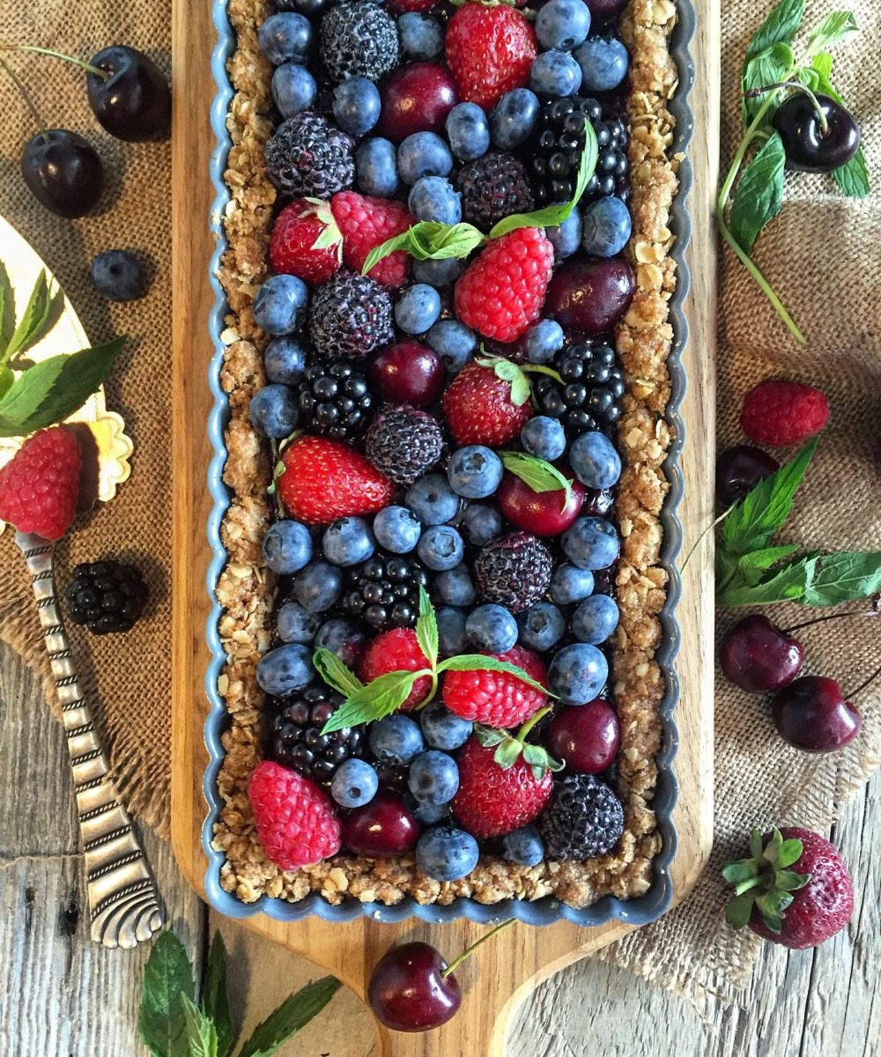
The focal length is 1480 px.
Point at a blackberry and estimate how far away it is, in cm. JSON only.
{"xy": [570, 149], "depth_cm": 35.0}
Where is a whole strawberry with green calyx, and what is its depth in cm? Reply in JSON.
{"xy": [790, 888], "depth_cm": 37.8}
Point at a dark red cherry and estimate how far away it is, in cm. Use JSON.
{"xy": [412, 988], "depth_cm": 35.8}
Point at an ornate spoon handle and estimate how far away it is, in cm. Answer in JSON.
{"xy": [95, 787], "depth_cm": 40.2}
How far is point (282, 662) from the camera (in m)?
0.354
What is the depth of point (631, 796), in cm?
35.7
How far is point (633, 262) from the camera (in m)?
0.360
